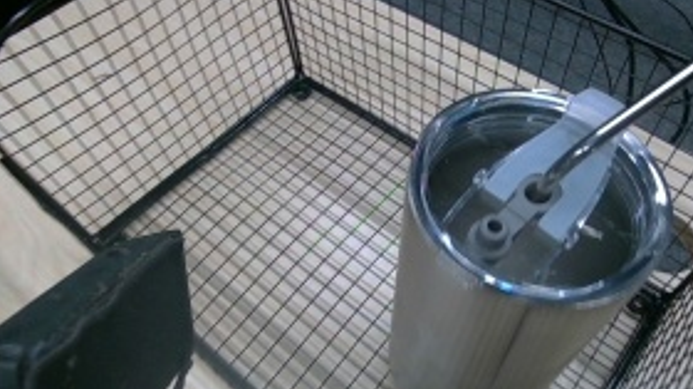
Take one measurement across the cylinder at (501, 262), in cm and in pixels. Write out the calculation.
Actual span: about 7.9 cm
Opposite edges: (401, 251), (645, 279)
Span in pixels = sqrt((645 - 401)^2 + (279 - 251)^2) = 246 px
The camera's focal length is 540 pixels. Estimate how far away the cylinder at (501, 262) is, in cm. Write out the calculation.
Distance = focal length * actual span / span in pixels = 540 * 7.9 / 246 = 17.3 cm
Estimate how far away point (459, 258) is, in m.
0.16
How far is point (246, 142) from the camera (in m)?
0.41
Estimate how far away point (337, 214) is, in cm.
37.5
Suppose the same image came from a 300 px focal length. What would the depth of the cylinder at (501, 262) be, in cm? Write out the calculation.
Distance = focal length * actual span / span in pixels = 300 * 7.9 / 246 = 9.6 cm
